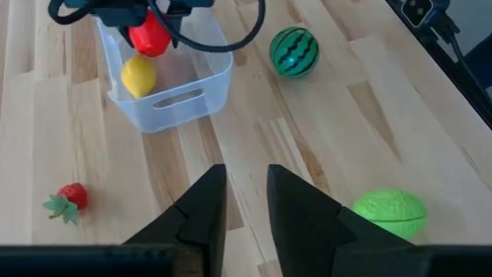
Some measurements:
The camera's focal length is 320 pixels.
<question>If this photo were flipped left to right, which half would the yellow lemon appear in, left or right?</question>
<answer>Right.</answer>
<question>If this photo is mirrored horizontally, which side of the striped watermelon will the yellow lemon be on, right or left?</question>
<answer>Right.</answer>
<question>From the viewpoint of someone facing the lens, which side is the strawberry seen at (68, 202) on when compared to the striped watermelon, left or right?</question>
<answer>Right.</answer>
